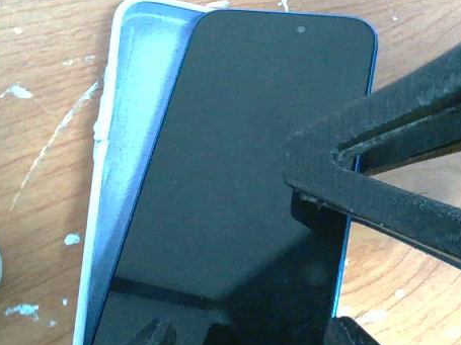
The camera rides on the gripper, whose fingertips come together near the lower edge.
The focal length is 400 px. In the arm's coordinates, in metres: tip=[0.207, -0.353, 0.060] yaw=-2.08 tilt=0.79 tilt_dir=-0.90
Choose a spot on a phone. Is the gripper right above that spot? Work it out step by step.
Phone: pixel (216, 257)
Going straight down, the gripper lands at: (228, 337)
Offset right in the image ≈ -0.003 m
Offset up in the image ≈ 0.024 m
Image right, in the arm's axes = (cos(yaw), sin(yaw)) = (cos(-2.08), sin(-2.08)) = (-0.487, -0.873)
Image up, in the arm's axes = (-sin(yaw), cos(yaw)) = (0.873, -0.487)
Move = offset right × image right + offset up × image up = -0.003 × (-0.487, -0.873) + 0.024 × (0.873, -0.487) = (0.022, -0.009) m
New position = tip + move = (0.207, -0.353) + (0.022, -0.009) = (0.229, -0.362) m
Length of the move = √(0.022² + (-0.009)²) = 0.024 m
Lined up (within 0.02 m)? 0.024 ≥ 0.02, so no
